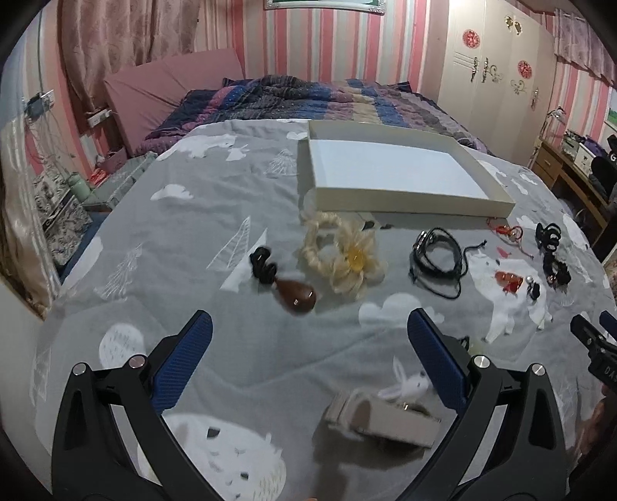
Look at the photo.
- From the camera, how far is pixel <341, 437>?
- Around 0.123 metres.
- What's the depth to pixel <269, 378>?
- Depth: 0.155 metres.
- Check whether pixel <164, 316> lies at a greater depth than pixel <234, 163>.
- no
